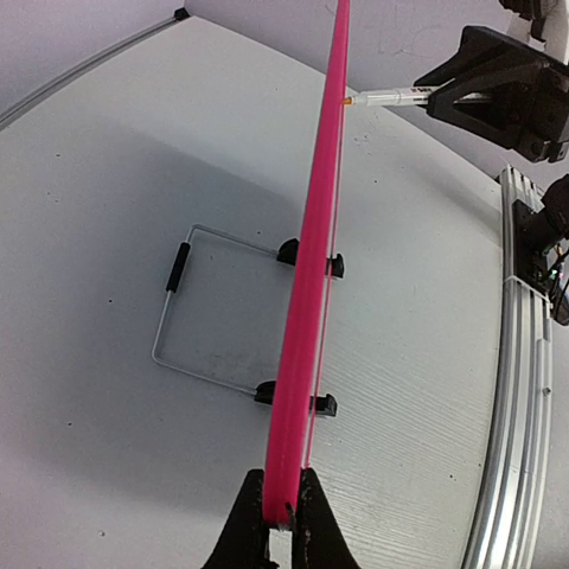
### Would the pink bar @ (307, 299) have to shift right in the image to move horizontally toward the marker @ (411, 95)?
Yes.

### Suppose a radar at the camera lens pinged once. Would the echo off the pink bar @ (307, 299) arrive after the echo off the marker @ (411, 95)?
No.

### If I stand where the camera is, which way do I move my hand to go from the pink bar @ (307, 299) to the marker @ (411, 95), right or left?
Right.

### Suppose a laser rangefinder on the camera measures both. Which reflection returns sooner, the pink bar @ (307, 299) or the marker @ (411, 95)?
The pink bar.

